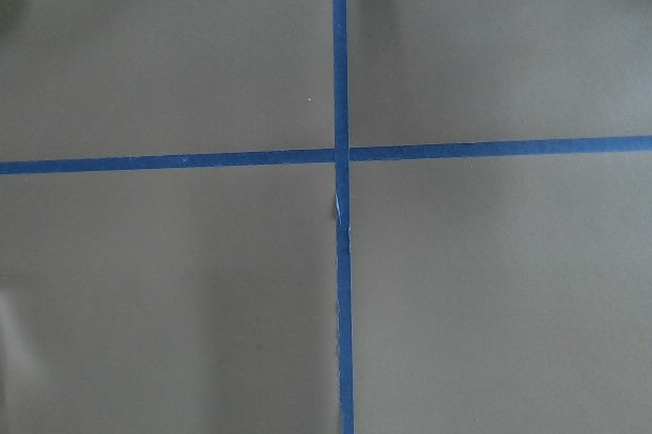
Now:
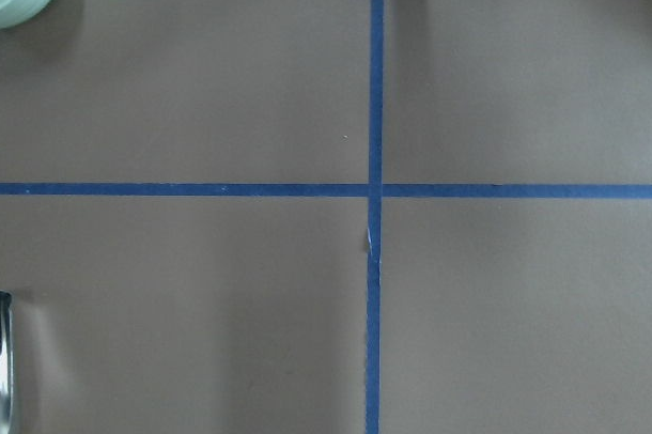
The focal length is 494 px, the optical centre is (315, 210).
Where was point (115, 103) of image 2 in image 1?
[69, 75]
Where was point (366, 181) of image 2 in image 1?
[332, 145]
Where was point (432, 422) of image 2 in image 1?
[408, 393]
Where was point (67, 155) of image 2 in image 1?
[21, 132]
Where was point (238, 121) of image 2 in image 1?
[197, 88]
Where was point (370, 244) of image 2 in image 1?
[338, 211]
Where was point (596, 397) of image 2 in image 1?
[577, 359]
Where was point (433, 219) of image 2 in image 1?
[403, 182]
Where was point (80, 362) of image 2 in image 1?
[45, 347]
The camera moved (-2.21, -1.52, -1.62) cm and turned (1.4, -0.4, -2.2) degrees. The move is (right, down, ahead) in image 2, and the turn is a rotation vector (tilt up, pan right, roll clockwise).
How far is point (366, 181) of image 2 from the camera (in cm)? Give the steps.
Match in image 1: (332, 145)
Lens distortion: small
With the camera's turn undone = (332, 145) rotated by (-1.4, 0.4, 2.2) degrees = (338, 158)
Disparity in x = 338 - 366 = -28 px
Pixels from centre = 338 - 315 = 23 px
Depth = (focal length · move right - pixels from centre · move ahead) / disparity = (494 · (-2.21) - 23 · (-1.62)) / (-28) = (-1091.74 - (-37.26)) / (-28) = -1054.48 / (-28) = 37.7 cm
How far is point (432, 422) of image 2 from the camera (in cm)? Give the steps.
Match in image 1: (408, 393)
Lens distortion: small
With the camera's turn undone = (408, 393) rotated by (-1.4, 0.4, 2.2) degrees = (405, 411)
Disparity in x = 405 - 432 = -27 px
Pixels from centre = 405 - 315 = 90 px
Depth = (focal length · move right - pixels from centre · move ahead) / disparity = (494 · (-2.21) - 90 · (-1.62)) / (-27) = (-1091.74 - (-145.8)) / (-27) = -945.94 / (-27) = 35.0 cm
